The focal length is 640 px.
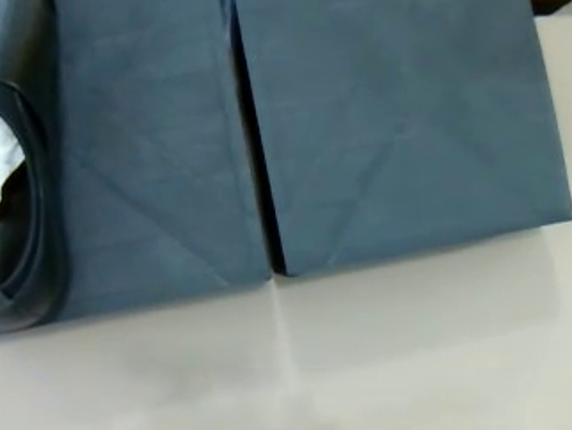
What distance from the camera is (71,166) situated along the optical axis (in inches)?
15.71

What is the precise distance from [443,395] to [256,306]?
15.3 centimetres

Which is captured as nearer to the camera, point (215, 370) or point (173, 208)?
point (173, 208)

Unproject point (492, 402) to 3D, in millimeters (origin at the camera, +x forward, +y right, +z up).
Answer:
(453, 156, -138)

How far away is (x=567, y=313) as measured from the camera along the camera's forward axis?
1.565 feet

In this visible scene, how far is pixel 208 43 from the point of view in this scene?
1.348ft

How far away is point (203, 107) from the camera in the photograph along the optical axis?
40.8cm

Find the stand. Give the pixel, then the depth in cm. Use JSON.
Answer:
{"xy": [405, 87], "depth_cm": 42.5}

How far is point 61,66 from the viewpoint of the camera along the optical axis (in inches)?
15.79

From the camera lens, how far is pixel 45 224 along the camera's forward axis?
1.059ft

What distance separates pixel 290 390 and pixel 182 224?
0.144m

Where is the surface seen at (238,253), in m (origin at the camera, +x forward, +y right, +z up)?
(0.405, -0.030, -0.024)

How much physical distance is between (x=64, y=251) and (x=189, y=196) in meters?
0.085

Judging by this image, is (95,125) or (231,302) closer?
(95,125)

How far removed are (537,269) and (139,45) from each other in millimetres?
341

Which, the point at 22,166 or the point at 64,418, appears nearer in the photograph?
the point at 22,166

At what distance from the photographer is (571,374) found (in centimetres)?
46.2

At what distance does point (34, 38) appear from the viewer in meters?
0.353
